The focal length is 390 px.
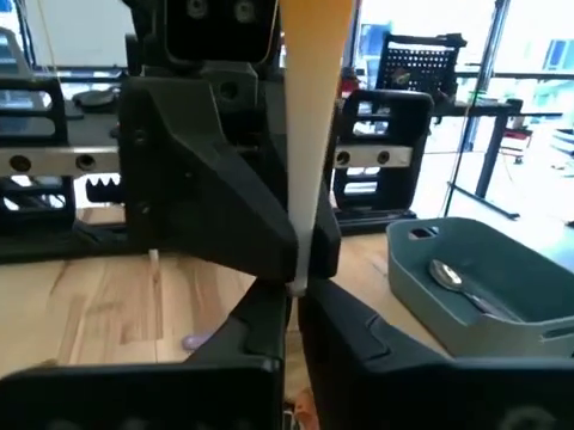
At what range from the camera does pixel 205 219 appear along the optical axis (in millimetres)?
111

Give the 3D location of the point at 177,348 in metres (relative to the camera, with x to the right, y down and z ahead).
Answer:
(-0.111, 0.135, 0.385)

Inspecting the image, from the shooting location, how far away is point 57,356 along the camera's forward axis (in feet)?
1.179

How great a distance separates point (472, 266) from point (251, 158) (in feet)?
1.533

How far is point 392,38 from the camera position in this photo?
2164 millimetres

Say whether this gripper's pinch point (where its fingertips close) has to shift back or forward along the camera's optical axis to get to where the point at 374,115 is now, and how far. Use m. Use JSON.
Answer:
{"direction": "forward", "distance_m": 0.064}

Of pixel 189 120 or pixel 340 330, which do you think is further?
pixel 189 120

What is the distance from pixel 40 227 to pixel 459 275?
514 millimetres

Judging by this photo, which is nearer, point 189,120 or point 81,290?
point 189,120

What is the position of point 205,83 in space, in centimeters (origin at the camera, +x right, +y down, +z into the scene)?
(-2.7, -4.4, 12.7)

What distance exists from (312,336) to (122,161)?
0.271 ft

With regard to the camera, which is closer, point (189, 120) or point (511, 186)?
point (189, 120)

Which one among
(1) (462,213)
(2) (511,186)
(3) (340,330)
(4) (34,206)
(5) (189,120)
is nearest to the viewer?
(3) (340,330)

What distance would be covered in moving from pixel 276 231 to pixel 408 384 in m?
0.045

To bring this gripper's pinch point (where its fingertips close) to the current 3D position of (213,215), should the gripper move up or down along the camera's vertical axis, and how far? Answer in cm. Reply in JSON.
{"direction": "up", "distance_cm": 1.9}

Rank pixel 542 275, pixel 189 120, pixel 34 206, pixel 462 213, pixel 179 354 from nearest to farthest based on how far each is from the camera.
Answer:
pixel 189 120 → pixel 34 206 → pixel 179 354 → pixel 542 275 → pixel 462 213

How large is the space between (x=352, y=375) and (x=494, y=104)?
3064mm

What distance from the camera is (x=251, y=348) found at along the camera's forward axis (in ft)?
0.200

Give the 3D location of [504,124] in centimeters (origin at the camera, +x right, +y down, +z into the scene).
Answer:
(170.5, -71.3, 314.7)

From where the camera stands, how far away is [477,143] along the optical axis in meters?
3.752

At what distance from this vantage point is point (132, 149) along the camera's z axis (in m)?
0.121

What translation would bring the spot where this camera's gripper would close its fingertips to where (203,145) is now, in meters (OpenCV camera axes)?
(-0.028, -0.039, 0.003)

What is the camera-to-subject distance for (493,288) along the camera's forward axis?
50.1 cm

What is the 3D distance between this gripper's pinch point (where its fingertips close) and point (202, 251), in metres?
0.030

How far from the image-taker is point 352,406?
0.064 m

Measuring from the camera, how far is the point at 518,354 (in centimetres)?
36.0

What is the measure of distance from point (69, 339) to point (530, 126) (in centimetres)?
497.6
